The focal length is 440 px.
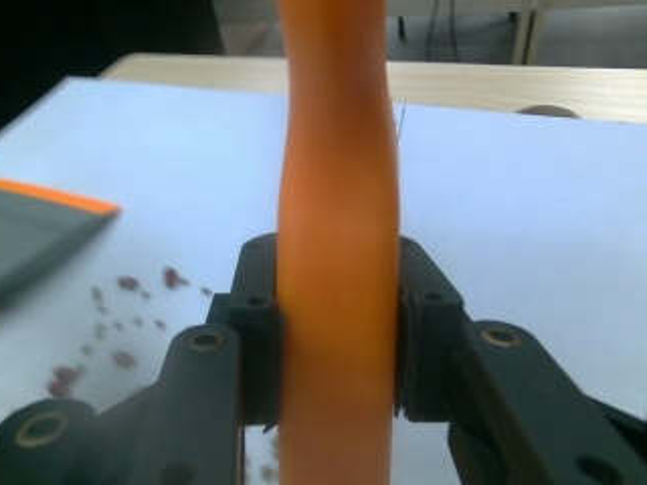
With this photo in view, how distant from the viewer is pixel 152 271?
0.298 m

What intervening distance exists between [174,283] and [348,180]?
23.7cm

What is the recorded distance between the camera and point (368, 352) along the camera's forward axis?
0.262ft

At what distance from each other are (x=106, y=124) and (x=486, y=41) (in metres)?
1.454

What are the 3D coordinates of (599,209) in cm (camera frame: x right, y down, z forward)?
(16.2, -2.0, 27.3)

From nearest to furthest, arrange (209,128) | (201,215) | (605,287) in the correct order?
(605,287)
(201,215)
(209,128)

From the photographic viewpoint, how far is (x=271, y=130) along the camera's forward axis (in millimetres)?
384

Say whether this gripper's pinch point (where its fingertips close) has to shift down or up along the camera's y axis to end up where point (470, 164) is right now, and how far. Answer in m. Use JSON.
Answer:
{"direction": "up", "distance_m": 0.061}

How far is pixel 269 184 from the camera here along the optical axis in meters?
0.336

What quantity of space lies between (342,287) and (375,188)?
0.060ft

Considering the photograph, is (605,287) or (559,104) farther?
(559,104)

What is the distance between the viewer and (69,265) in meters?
0.317

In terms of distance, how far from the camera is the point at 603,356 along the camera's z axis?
0.711 feet

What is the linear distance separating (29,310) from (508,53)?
1.565 meters

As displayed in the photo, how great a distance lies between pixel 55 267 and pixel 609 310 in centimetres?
35.6

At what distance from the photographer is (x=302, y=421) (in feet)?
0.270

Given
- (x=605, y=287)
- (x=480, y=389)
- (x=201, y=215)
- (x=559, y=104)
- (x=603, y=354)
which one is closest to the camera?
(x=480, y=389)

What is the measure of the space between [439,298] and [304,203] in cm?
2.9

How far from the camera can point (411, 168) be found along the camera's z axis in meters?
0.322

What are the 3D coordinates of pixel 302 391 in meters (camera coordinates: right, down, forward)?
(-0.004, 0.027, 0.081)

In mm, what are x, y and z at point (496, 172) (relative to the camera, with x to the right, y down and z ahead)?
(115, -47, 305)

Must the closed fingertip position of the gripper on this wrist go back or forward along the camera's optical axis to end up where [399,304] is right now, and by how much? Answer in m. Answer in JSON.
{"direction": "back", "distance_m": 0.029}

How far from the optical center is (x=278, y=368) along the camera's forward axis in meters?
0.080

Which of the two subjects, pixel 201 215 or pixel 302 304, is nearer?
pixel 302 304

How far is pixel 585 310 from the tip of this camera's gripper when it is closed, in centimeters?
18.1

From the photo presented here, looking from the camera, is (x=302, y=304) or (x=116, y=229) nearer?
(x=302, y=304)

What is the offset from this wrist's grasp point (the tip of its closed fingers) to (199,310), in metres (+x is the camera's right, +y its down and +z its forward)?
(-0.077, 0.036, 0.158)
